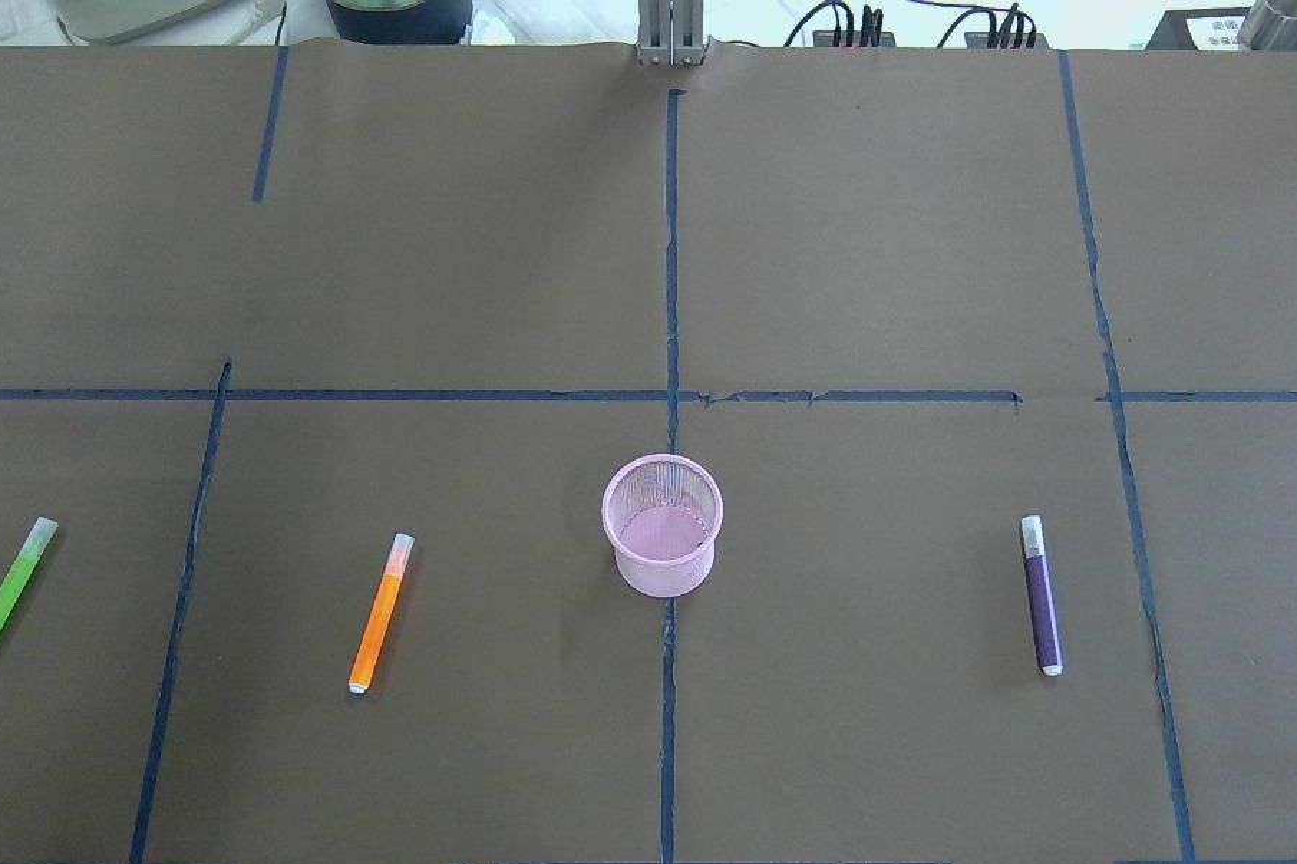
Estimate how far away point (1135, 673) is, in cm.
81.4
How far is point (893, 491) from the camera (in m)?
0.865
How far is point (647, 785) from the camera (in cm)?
78.0
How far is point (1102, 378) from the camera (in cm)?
90.5
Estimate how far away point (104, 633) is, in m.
0.820
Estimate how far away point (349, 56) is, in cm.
102.7
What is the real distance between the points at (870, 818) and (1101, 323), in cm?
50.3
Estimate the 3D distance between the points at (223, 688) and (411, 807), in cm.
18.3
